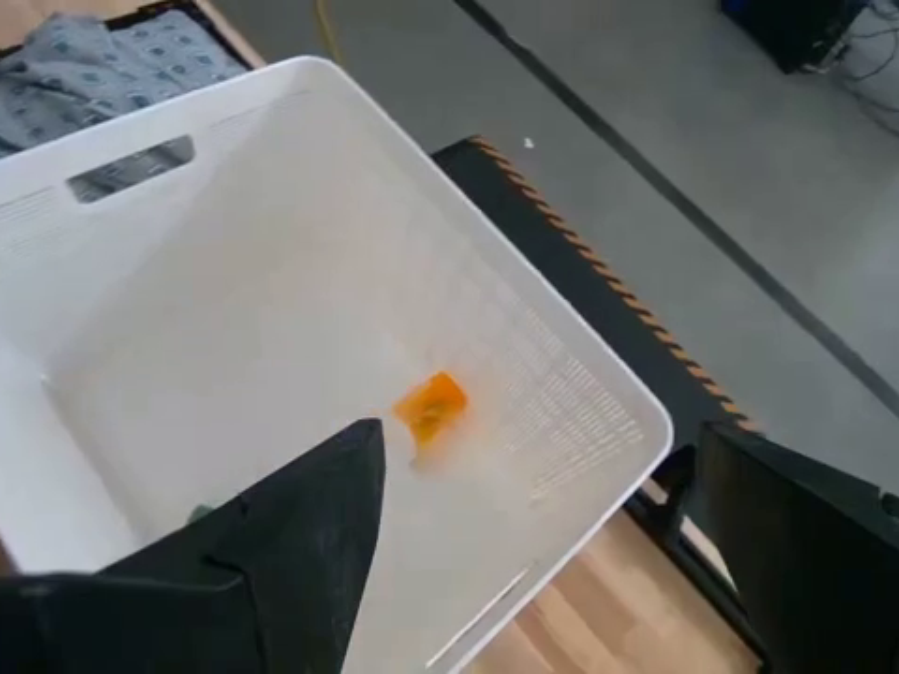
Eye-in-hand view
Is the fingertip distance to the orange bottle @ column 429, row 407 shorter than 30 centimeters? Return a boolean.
False
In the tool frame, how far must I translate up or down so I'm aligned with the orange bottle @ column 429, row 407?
18.6 centimeters down
